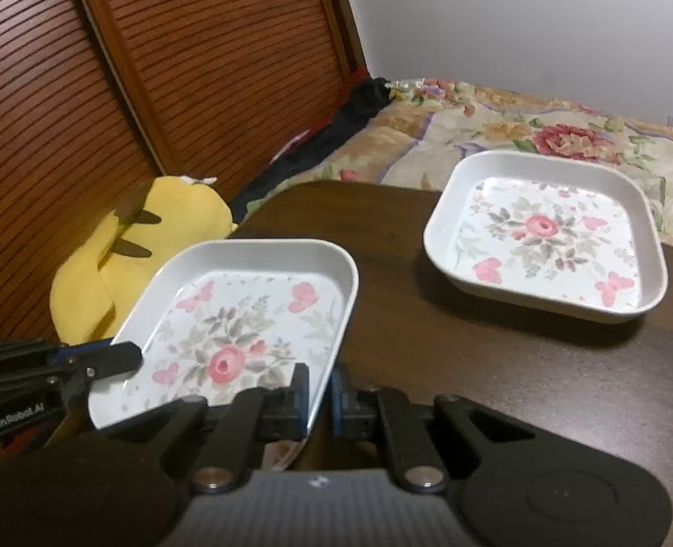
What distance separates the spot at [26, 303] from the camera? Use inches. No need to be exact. 19 in
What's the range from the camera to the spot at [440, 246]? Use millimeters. 211 mm
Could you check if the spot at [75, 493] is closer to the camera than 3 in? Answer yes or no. yes
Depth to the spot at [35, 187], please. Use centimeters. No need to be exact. 47 cm
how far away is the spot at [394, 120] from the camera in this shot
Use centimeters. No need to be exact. 96 cm
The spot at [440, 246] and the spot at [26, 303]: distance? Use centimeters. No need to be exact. 71 cm
